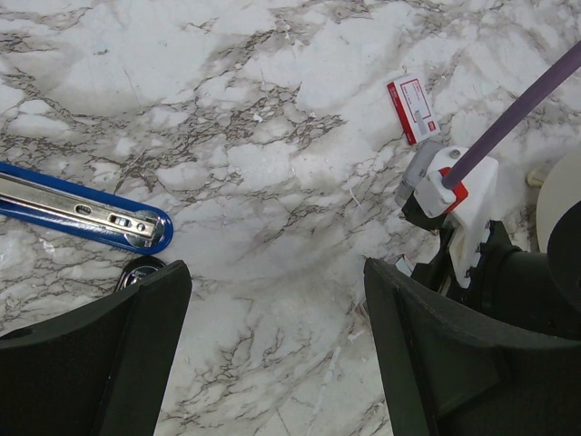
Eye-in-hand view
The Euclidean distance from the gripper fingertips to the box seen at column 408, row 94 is 299 mm.
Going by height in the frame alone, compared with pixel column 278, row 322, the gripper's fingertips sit higher.
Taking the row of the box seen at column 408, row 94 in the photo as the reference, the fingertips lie below it.
